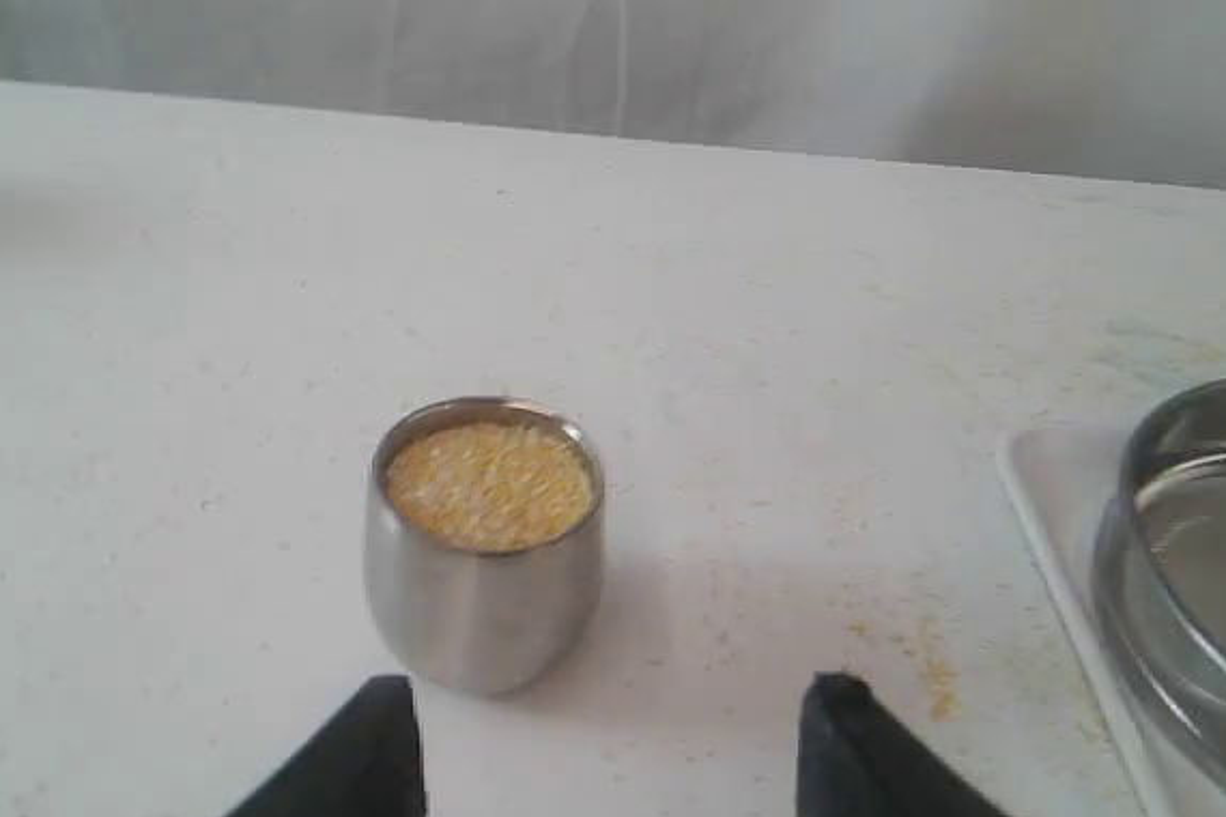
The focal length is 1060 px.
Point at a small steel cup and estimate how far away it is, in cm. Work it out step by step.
Pixel: (478, 622)
Edge pixels: (483, 398), (483, 693)
Apparent size = 693 - 398 = 295 px
Actual size ≈ 8.9 cm
Depth = focal length · actual size / apparent size = 1060 · 8.9 / 295 = 32.0 cm
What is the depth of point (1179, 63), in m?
0.68
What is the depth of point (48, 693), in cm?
32.5
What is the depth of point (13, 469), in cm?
39.0
